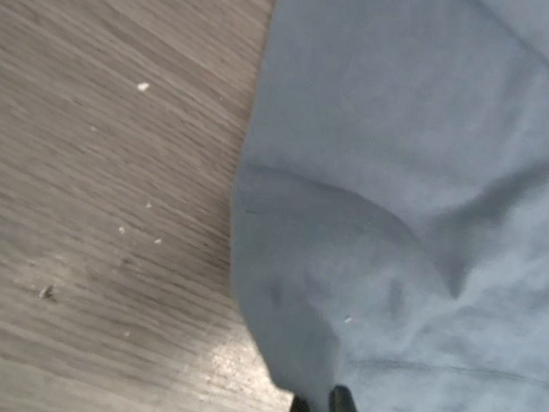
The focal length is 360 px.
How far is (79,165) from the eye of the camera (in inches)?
4.50

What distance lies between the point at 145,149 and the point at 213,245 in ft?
0.117

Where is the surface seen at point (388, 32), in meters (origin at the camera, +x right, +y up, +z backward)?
(0.041, 0.057, -0.122)

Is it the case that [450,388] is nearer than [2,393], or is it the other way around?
[2,393]

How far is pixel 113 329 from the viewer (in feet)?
0.399

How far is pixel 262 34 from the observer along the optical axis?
11.8 centimetres

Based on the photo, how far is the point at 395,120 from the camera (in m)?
0.124

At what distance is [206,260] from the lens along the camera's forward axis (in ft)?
0.408

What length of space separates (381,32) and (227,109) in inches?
2.32

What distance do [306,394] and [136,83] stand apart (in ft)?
0.316

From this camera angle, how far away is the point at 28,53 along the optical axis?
109 millimetres

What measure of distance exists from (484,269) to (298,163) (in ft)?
0.269

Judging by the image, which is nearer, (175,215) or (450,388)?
(175,215)

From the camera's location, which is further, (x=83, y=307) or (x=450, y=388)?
(x=450, y=388)

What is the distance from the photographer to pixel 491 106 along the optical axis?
0.126 m

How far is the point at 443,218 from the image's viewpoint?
0.130 metres

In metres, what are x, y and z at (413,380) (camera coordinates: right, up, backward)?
(0.058, -0.068, -0.141)

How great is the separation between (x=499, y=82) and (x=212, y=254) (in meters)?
0.121

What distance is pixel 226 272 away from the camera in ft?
0.413

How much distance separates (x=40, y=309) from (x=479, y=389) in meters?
0.171

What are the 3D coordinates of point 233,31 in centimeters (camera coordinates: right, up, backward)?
(-1.2, 5.2, -11.7)
